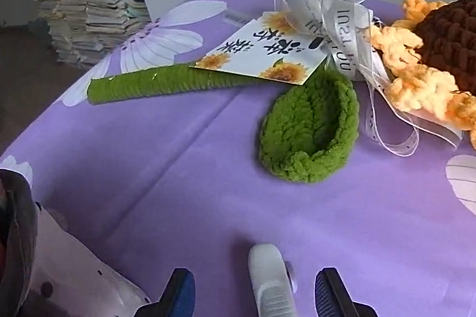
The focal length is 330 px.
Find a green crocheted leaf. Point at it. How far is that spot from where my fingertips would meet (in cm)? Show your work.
Where the fingertips would meet: at (257, 281), depth ≈ 12.9 cm
Green crocheted leaf: at (311, 135), depth ≈ 19.0 cm
Forward = object depth - fingertip depth = 19.0 - 12.9 = 6.1 cm
Right of the fingertips ≈ 3.2 cm
Down from the fingertips ≈ -6.8 cm
Total distance = sqrt(forward^2 + right^2 + down^2) = sqrt(6.1^2 + 3.2^2 + (-6.8)^2) = 9.7 cm
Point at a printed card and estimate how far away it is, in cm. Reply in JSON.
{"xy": [263, 54], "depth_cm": 21.9}
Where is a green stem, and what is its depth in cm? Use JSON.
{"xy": [155, 84], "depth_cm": 24.4}
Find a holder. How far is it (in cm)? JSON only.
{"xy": [9, 254], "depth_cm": 6.8}
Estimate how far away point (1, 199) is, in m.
0.073
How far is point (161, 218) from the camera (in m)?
0.190
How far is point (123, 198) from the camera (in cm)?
20.3
